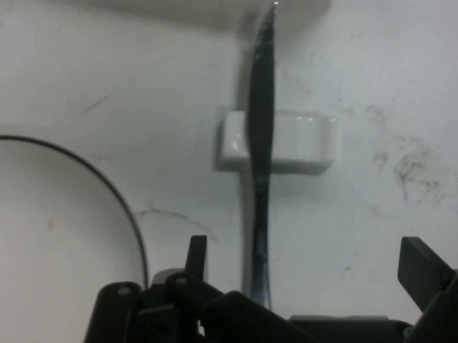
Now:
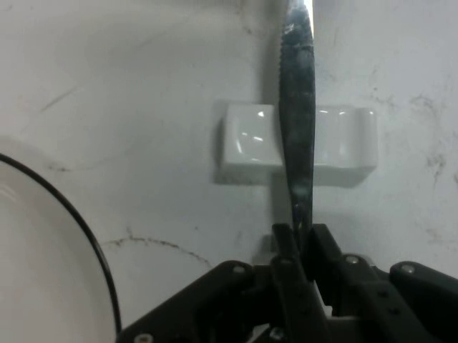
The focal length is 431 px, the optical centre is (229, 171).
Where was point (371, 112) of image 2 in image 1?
[332, 119]
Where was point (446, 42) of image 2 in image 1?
[396, 63]
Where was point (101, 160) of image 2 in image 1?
[130, 151]
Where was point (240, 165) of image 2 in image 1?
[234, 157]
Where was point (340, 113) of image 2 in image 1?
[310, 119]
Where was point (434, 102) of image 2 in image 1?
[383, 111]
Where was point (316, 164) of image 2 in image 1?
[291, 158]
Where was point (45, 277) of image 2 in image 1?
[90, 236]
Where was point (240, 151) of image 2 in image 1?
[235, 147]
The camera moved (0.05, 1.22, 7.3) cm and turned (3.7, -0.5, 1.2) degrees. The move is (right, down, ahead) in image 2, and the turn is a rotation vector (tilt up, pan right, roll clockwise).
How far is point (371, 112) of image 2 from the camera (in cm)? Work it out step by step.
In image 1: (332, 119)
Lens distortion: small
With the camera's turn undone = (332, 119) rotated by (-3.7, 0.5, -1.2) degrees = (335, 145)
Parallax in x = 335 - 371 = -36 px
Pixels from centre = 335 - 229 = 106 px
Depth = (focal length · move right - pixels from centre · move ahead) / parallax = (431 · 0.05 - 106 · 7.3) / (-36) = (21.55 - 773.8) / (-36) = -752.25 / (-36) = 20.9 cm
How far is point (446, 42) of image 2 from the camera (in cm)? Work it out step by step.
In image 1: (396, 63)
Lens distortion: small
With the camera's turn undone = (396, 63) rotated by (-3.7, 0.5, -1.2) degrees = (396, 88)
Parallax in x = 396 - 446 = -50 px
Pixels from centre = 396 - 229 = 167 px
Depth = (focal length · move right - pixels from centre · move ahead) / parallax = (431 · 0.05 - 167 · 7.3) / (-50) = (21.55 - 1219.1) / (-50) = -1197.55 / (-50) = 24.0 cm
